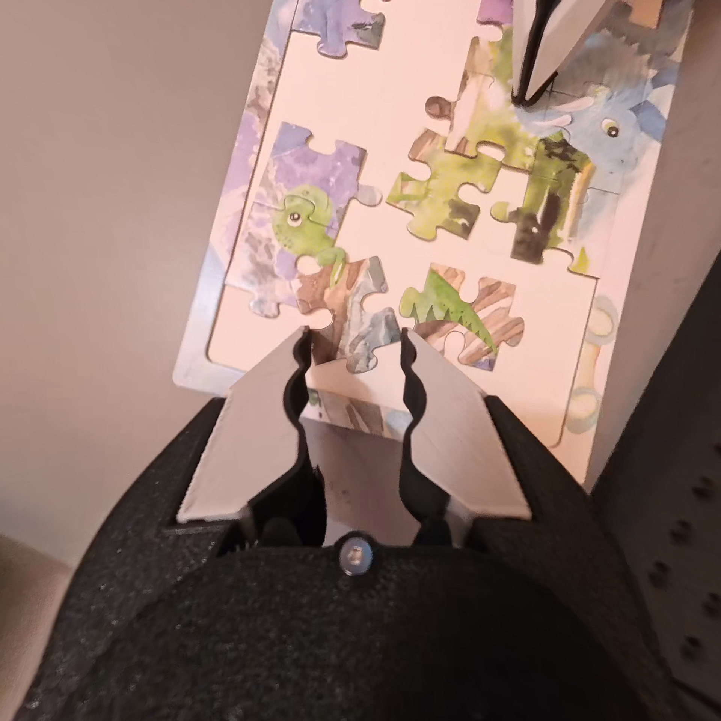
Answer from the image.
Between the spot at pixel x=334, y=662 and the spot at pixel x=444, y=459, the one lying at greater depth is the spot at pixel x=444, y=459.
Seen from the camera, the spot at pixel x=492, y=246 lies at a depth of 15.8 cm.
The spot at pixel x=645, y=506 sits 13.8 cm from the camera.
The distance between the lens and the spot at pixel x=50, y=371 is 15.6 cm.
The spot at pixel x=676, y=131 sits 15.9 cm from the camera.
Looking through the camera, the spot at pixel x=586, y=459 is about 15.5 cm away.
